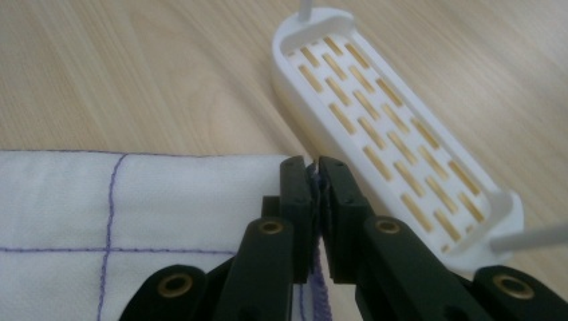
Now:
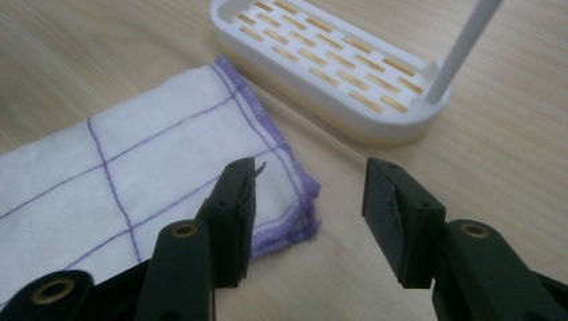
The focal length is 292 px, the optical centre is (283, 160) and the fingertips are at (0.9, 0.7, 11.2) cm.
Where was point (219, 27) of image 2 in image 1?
[276, 61]
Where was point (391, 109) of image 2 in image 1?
[442, 230]
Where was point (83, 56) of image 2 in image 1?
[111, 37]
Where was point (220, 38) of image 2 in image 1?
[273, 71]
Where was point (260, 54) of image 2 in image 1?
[312, 111]
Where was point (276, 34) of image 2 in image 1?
[339, 88]
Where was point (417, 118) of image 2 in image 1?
[473, 265]
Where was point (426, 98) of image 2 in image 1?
[490, 244]
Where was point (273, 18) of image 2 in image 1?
[341, 65]
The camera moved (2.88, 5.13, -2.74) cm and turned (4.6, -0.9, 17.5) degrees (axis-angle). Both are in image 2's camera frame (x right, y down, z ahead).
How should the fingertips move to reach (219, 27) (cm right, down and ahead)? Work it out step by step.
Match in image 1: (276, 61)
Lens distortion: small
Without the rotation = (276, 61) rotated by (-4.6, 0.9, -17.5) degrees = (255, 92)
Shift in y = 92 - 27 = 65 px
Pixels from centre = 92 - 160 = -68 px
Depth = (focal length * move down - pixels from centre * move ahead) / shift = (292 * 5.13 - (-68) * (-2.74)) / 65 = (1497.96 - 186.32) / 65 = 1311.64 / 65 = 20.2 cm
Right of the camera = (x - centre x) * depth / focal length = (219 - 283) * 20.2 / 292 = -4.4 cm
Down from the camera = (y - centre y) * depth / focal length = (27 - 160) * 20.2 / 292 = -9.2 cm
Offset = (right, down, depth) - fingertips = (-4.4, -9.2, 20.2) - (0.9, 0.7, 11.2) = (-5.3, -9.9, 9.0) cm
If I closed now, would that point be between the fingertips? no
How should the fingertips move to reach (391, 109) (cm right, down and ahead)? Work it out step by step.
Match in image 1: (442, 230)
Lens distortion: small
Without the rotation = (442, 230) rotated by (-4.6, 0.9, -17.5) degrees = (468, 202)
Shift in y = 202 - 109 = 93 px
Pixels from centre = 202 - 160 = 42 px
Depth = (focal length * move down - pixels from centre * move ahead) / shift = (292 * 5.13 - 42 * (-2.74)) / 93 = (1497.96 - (-115.08)) / 93 = 1613.04 / 93 = 17.3 cm
Right of the camera = (x - centre x) * depth / focal length = (391 - 283) * 17.3 / 292 = 6.4 cm
Down from the camera = (y - centre y) * depth / focal length = (109 - 160) * 17.3 / 292 = -3.0 cm
Offset = (right, down, depth) - fingertips = (6.4, -3.0, 17.3) - (0.9, 0.7, 11.2) = (5.5, -3.7, 6.1) cm
If I closed now, would that point be between the fingertips? no
